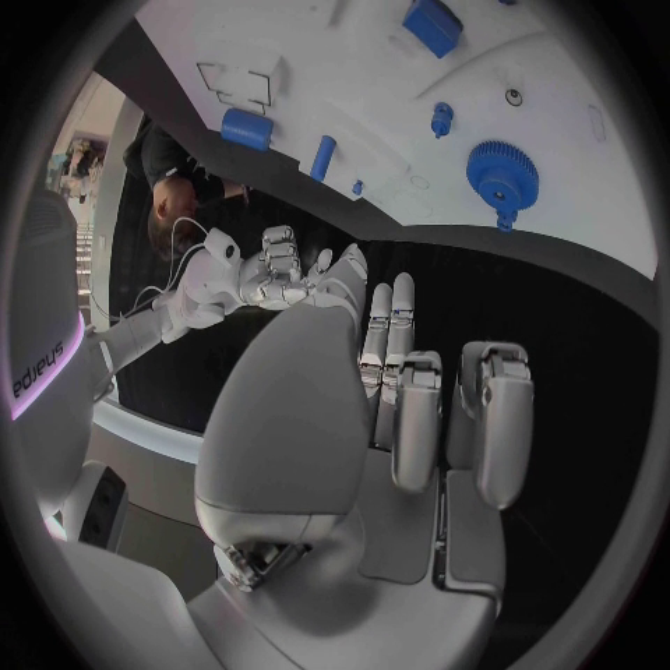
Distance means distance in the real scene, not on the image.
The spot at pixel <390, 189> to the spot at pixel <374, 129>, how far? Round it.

0.11 meters

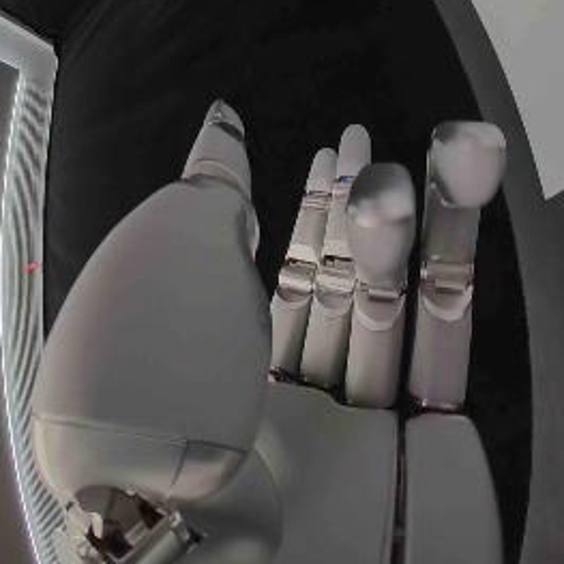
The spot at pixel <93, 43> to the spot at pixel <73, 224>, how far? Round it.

0.65 meters

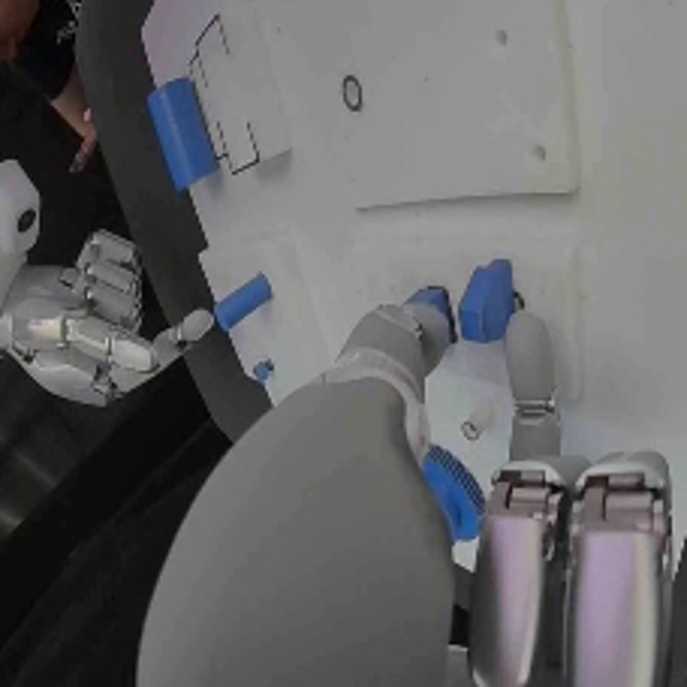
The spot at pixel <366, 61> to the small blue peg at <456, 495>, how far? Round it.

0.19 meters

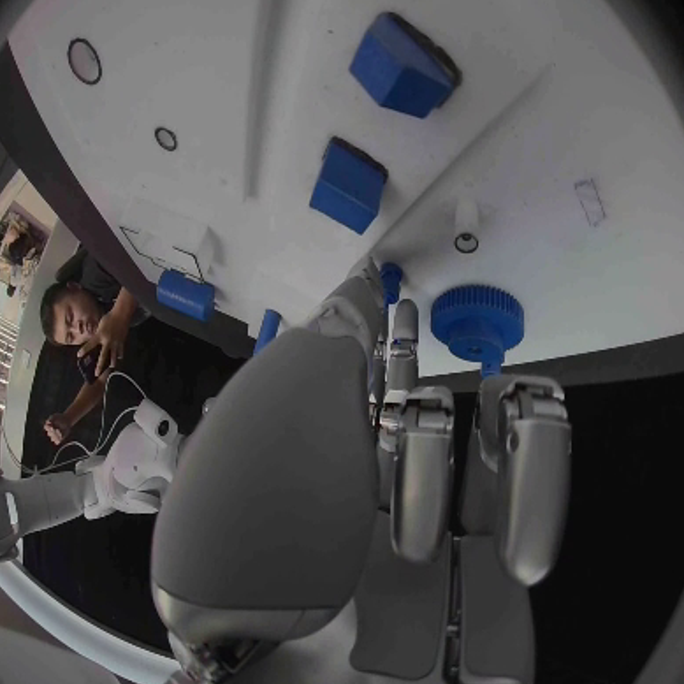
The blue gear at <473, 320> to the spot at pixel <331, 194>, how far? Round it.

0.10 meters

